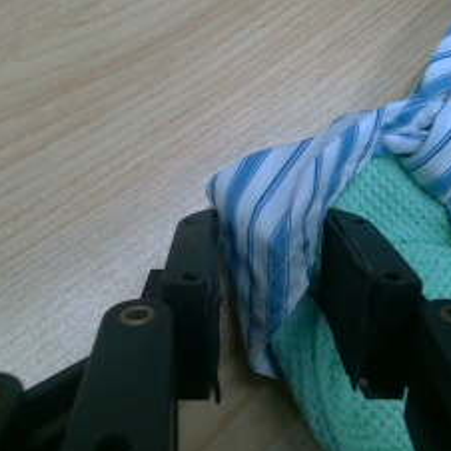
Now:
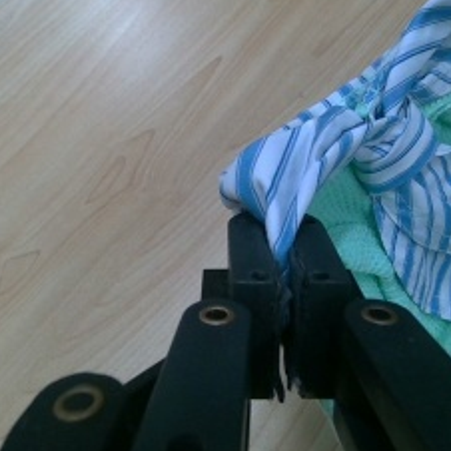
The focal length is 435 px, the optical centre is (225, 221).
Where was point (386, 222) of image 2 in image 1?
moved
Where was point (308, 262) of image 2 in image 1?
on the gripper
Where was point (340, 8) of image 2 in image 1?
out of view
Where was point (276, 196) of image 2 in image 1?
moved
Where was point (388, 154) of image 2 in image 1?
moved
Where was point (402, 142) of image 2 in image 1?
moved
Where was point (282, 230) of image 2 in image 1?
moved
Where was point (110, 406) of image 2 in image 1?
on the gripper
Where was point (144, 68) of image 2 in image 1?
out of view
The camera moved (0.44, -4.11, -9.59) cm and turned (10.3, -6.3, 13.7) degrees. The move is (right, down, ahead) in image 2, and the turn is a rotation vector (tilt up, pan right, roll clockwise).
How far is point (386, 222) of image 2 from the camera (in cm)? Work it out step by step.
In image 1: it moved, so can't triangulate
Depth by eye ≈ 12.4 cm
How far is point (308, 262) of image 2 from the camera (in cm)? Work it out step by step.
In image 1: it moves with the camera, so can't triangulate
Depth by eye ≈ 8.1 cm
